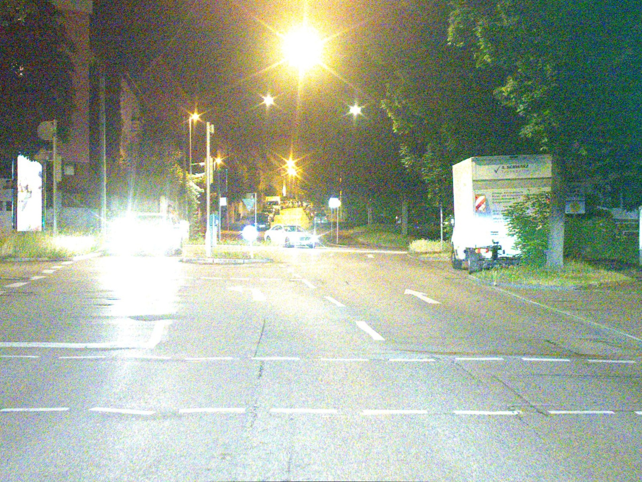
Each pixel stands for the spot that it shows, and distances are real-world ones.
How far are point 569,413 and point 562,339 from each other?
6.98 meters

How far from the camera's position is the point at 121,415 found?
10349mm

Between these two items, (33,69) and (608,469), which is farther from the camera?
(33,69)

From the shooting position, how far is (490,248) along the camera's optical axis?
3688 cm

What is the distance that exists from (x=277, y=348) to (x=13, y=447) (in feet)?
23.2

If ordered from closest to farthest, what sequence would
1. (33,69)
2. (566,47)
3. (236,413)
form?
(236,413), (566,47), (33,69)

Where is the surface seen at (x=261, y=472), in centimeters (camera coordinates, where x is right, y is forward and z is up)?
(-35, 809, -135)

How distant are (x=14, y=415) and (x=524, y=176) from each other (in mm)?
25644

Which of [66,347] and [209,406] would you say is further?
[66,347]

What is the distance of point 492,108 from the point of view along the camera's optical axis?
45.6m

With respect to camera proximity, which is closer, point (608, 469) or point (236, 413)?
point (608, 469)

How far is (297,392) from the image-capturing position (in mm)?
11868

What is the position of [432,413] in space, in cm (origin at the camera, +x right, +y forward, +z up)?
(87, 1069, -133)

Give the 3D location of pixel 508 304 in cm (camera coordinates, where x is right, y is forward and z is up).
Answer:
(333, 2441, -111)

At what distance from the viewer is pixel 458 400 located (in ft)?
37.4

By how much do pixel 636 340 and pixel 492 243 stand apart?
17361 mm

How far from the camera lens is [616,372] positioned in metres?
13.6

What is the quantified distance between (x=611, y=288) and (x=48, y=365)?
53.3 feet

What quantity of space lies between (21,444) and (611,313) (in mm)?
13995

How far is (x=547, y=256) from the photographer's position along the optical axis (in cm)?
3228

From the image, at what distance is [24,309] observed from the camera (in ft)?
69.7

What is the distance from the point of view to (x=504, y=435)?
9.57 m

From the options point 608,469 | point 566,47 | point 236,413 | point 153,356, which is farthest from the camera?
point 566,47
